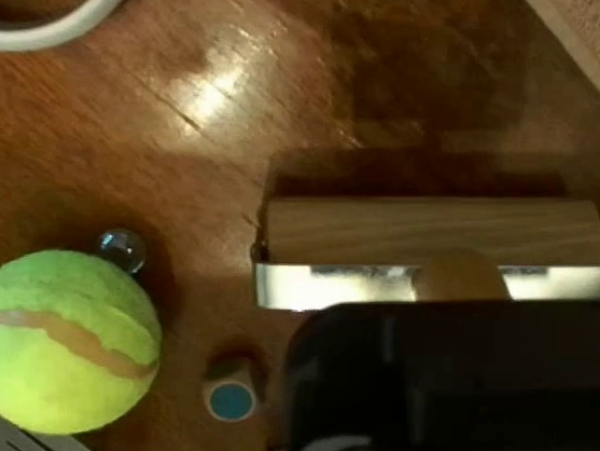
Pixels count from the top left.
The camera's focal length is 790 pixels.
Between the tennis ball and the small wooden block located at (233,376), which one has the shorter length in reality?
the small wooden block
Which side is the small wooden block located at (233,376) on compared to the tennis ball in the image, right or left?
right
